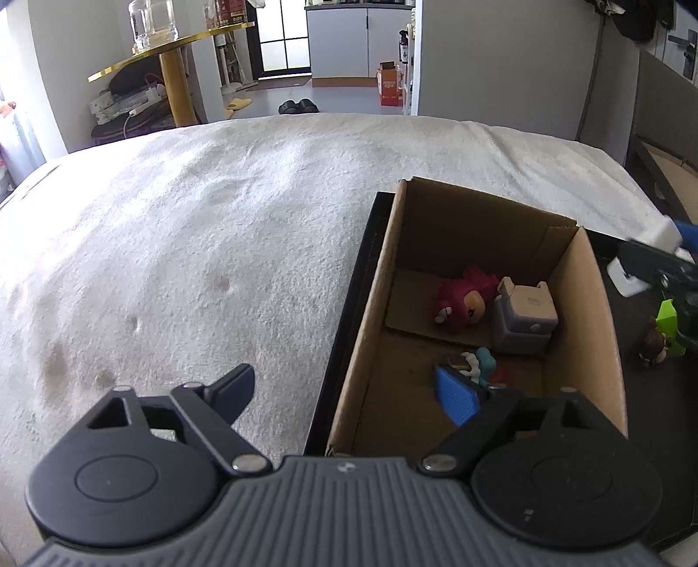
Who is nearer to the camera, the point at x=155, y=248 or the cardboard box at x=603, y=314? The cardboard box at x=603, y=314.
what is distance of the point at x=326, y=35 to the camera 205.7 cm.
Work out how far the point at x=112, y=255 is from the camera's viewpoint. 36.2 cm.
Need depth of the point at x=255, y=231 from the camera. 36.4 cm.
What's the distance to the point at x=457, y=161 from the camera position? 49.0 cm.
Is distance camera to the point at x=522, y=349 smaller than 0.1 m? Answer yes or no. No.
